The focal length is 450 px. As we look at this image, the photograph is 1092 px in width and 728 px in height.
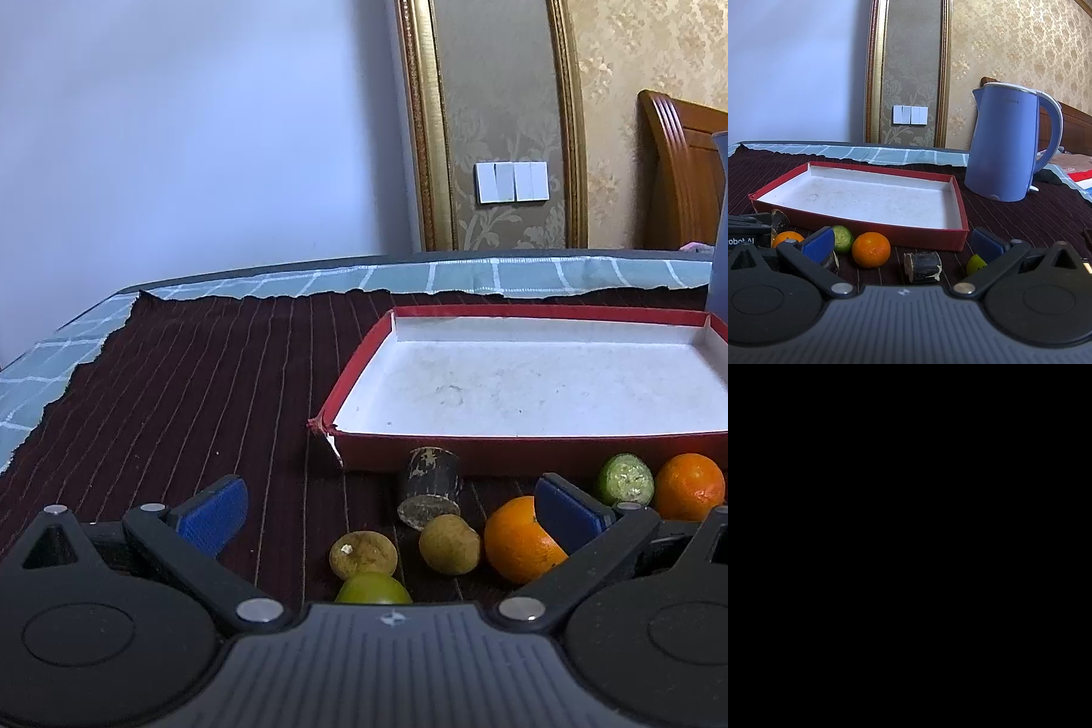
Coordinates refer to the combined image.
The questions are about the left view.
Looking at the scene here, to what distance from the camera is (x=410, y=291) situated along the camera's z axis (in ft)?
1.86

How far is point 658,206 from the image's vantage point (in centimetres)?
92.5

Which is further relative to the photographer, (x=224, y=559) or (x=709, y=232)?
(x=709, y=232)

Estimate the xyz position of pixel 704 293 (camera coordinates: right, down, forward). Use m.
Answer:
(0.423, -0.091, 0.434)

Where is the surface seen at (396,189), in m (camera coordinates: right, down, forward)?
(0.071, -0.396, 0.960)

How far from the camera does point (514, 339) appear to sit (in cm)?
38.8

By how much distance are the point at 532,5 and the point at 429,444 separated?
1.03 m

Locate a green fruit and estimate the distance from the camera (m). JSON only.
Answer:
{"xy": [372, 590], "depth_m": 0.163}

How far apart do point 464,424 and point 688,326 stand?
0.821ft

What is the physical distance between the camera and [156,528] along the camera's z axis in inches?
3.34

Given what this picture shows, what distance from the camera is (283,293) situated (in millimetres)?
625

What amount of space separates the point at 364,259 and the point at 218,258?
44.4 centimetres

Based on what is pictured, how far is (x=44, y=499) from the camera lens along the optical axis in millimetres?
267

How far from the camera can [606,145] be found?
90.4 cm

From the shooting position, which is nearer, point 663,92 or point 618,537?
point 618,537

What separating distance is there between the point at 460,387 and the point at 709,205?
1076 mm

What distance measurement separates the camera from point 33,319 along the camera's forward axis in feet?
3.26

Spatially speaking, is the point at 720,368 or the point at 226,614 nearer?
the point at 226,614

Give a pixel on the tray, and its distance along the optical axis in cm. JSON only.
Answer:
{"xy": [575, 452], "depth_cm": 21.7}
